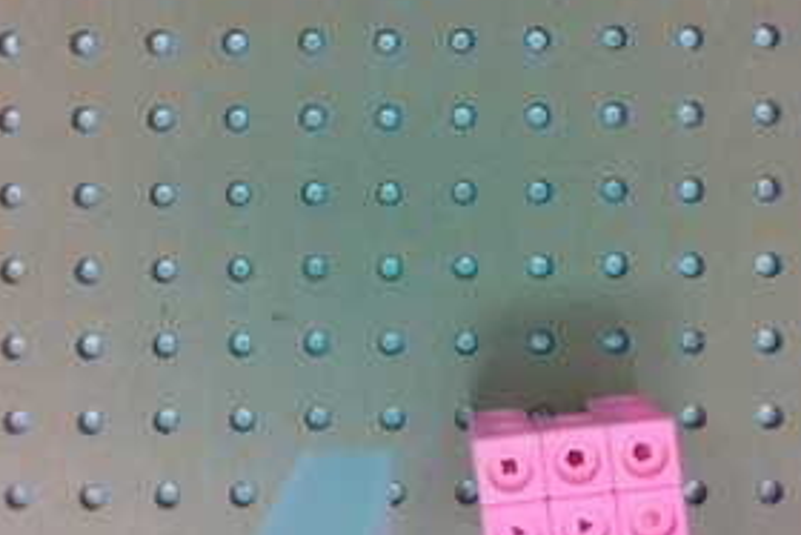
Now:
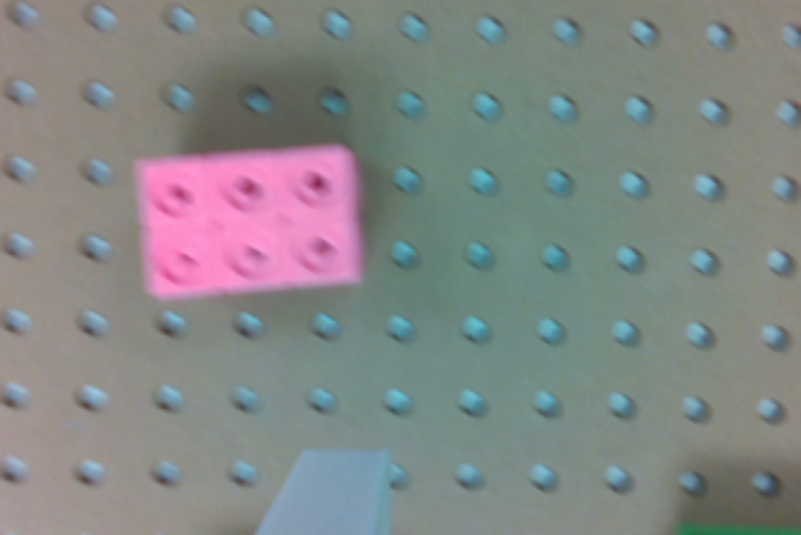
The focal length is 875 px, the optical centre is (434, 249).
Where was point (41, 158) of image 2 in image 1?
[335, 409]
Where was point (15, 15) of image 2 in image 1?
[309, 270]
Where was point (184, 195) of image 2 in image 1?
[516, 469]
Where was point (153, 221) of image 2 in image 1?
[485, 495]
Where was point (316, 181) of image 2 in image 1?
[644, 451]
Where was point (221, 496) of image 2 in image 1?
out of view
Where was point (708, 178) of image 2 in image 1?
out of view
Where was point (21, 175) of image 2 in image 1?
[319, 424]
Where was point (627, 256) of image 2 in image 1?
out of view
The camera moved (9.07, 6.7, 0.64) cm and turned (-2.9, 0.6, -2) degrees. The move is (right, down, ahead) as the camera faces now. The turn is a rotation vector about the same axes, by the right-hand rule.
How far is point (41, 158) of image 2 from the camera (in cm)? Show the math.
Same point in image 1: (335, 409)
Lens distortion: small
Corrected for the turn = (335, 409) rotated by (2.9, -0.6, 2) degrees = (322, 360)
Parallax in x = 322 - 41 = 281 px
Pixels from centre = 322 - 434 = -112 px
Depth = (focal length * move right - pixels from centre * move ahead) / parallax = (875 * 9.07 - (-112) * 0.64) / 281 = (7936.25 - (-71.68)) / 281 = 8007.93 / 281 = 28.5 cm
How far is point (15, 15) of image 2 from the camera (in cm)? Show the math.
Same point in image 1: (309, 270)
Lens distortion: small
Corrected for the turn = (309, 270) rotated by (2.9, -0.6, 2) degrees = (300, 221)
Parallax in x = 300 - 15 = 285 px
Pixels from centre = 300 - 434 = -134 px
Depth = (focal length * move right - pixels from centre * move ahead) / parallax = (875 * 9.07 - (-134) * 0.64) / 285 = (7936.25 - (-85.76)) / 285 = 8022.01 / 285 = 28.1 cm
